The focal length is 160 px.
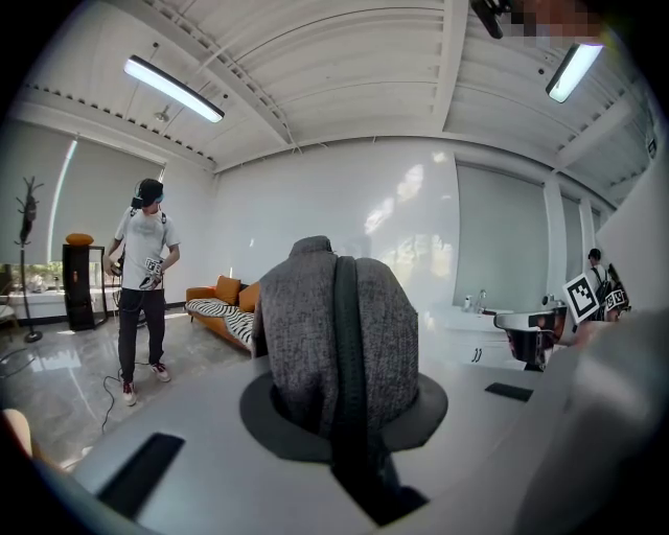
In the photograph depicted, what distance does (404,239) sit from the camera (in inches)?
60.57

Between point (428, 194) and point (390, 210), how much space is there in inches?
17.74

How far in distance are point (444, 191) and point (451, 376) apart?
1792 mm

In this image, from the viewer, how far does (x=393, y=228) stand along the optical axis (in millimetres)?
1571

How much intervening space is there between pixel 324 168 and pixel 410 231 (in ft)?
4.28

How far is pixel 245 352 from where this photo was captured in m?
1.49

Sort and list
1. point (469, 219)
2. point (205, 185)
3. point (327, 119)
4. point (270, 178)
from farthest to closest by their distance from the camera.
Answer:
point (205, 185) → point (270, 178) → point (327, 119) → point (469, 219)

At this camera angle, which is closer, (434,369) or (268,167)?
(434,369)

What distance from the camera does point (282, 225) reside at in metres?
1.98

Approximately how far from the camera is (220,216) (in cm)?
240.2

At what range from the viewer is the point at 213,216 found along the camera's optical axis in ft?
8.08

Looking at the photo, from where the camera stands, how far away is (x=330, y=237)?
1.78m

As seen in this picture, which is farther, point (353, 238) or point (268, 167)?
point (268, 167)

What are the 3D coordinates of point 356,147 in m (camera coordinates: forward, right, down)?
(1.693, 0.272, -1.492)

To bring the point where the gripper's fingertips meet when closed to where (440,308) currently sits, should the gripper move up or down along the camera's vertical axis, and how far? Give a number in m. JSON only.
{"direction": "down", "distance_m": 0.350}

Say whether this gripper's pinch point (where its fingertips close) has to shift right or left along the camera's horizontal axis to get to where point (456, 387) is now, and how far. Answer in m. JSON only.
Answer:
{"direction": "right", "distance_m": 1.034}

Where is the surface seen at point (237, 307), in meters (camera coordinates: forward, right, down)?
(1.796, -1.241, 0.523)

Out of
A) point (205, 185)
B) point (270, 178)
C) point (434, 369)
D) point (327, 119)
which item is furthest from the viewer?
point (205, 185)

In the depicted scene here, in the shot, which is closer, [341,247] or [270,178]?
[341,247]

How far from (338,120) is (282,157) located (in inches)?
38.67

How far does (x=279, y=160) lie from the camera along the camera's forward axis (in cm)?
204.3

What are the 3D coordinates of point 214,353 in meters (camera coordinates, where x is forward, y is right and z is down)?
(1.374, -1.338, 0.969)

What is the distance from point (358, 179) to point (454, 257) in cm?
135.7

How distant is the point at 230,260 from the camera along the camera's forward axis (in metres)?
2.28

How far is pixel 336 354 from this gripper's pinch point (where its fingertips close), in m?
0.06

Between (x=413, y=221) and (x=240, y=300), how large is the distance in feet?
7.35

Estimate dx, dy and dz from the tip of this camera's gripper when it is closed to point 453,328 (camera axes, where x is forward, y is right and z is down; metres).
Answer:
(0.851, 0.858, 0.402)
